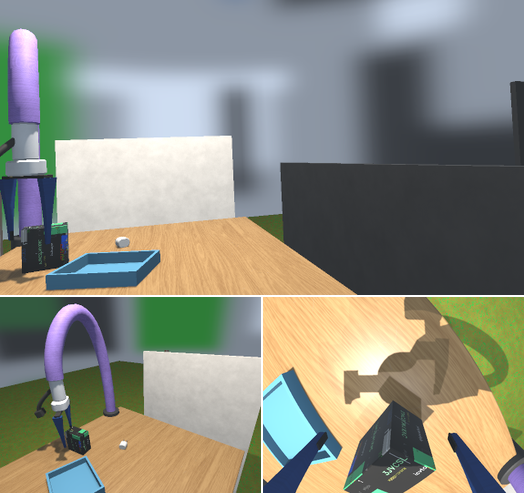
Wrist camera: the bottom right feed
Measured from the camera, is the tray at pixel 287,422 farther than the box at pixel 390,457?
A: Yes
B: No
Answer:
A
Please determine how far apart point 352,352 and the tray at pixel 287,422 are.
A: 7.9 centimeters
B: 22.7 centimeters
C: 11.2 centimeters
D: 15.9 centimeters
Answer:
D
How far is point 500,337 from me, looking through this camera?
A: 284.6 centimeters
B: 150.4 centimeters
C: 42.0 centimeters
D: 79.5 centimeters
Answer:
D
Does point 473,356 or point 352,352 sit farther from the camera?
A: point 473,356
B: point 352,352
Answer:
A
Looking at this photo, is point 381,335 farther from the camera than point 520,443?
A: Yes
B: No
Answer:
B
